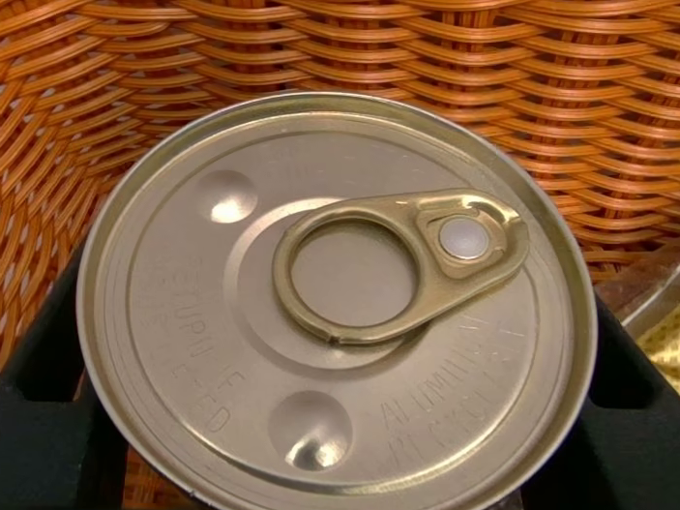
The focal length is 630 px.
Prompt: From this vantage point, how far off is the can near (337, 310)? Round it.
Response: About 3 inches from the camera.

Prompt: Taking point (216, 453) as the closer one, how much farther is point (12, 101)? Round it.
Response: Looks like 3 inches.

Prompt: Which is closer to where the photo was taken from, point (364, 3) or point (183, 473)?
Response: Point (183, 473).

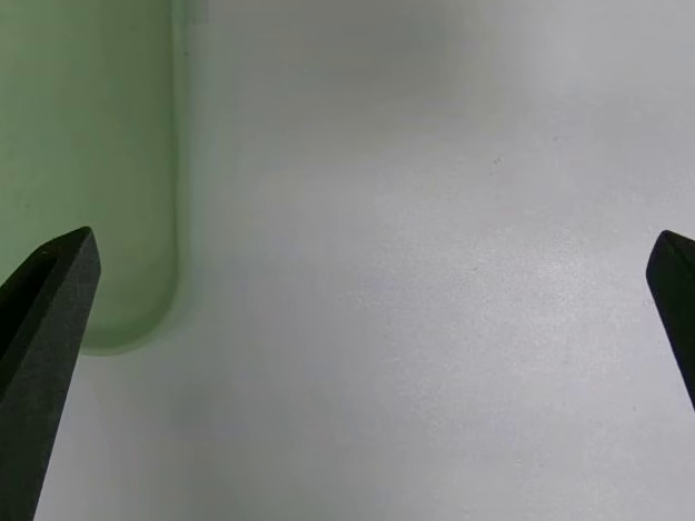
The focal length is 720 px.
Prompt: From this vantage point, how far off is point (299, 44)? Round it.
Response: About 9 inches from the camera.

